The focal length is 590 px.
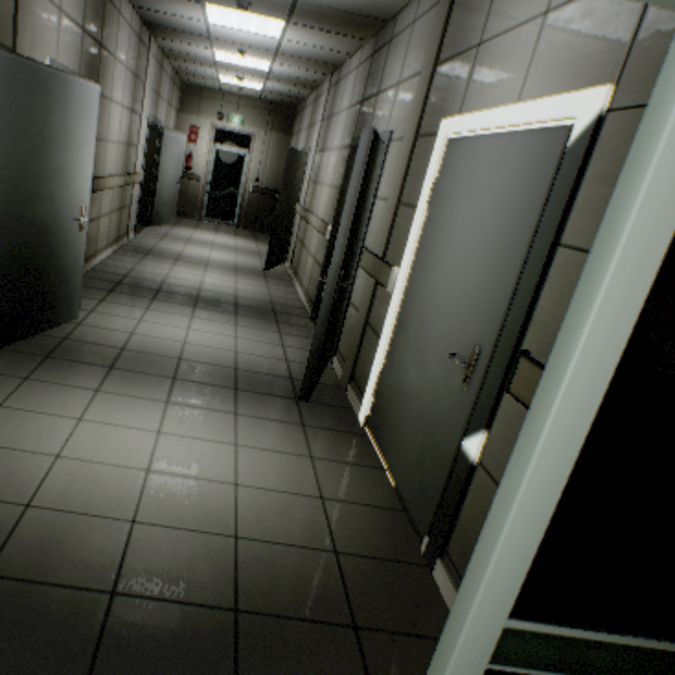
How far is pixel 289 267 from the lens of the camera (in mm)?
10846

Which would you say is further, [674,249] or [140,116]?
[140,116]

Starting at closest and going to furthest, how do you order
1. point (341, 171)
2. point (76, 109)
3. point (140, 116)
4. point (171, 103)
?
point (76, 109), point (341, 171), point (140, 116), point (171, 103)

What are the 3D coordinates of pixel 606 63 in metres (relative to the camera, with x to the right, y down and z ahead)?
(0.98, -1.02, 2.50)

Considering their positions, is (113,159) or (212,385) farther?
(113,159)

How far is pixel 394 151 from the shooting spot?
5289 mm

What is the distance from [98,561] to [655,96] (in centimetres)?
237

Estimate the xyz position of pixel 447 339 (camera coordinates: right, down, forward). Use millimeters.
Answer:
(573, 25, 3348)

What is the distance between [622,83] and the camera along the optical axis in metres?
2.37

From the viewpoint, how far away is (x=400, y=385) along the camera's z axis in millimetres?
3935

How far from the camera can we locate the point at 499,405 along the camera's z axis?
269 cm

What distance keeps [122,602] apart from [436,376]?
6.65 ft

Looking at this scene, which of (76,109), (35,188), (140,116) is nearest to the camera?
(35,188)

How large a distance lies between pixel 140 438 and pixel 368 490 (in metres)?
1.43

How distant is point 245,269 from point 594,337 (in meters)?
9.50

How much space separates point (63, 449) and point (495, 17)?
3468mm

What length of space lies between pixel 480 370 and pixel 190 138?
1459cm

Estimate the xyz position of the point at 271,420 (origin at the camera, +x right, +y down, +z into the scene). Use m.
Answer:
(-0.50, 0.61, 4.22)

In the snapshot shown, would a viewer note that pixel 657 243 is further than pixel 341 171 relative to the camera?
No

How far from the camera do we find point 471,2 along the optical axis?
13.6 feet

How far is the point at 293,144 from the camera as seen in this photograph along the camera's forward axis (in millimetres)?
14926

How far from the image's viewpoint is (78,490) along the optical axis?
2756mm

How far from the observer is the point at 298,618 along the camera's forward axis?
2.34m
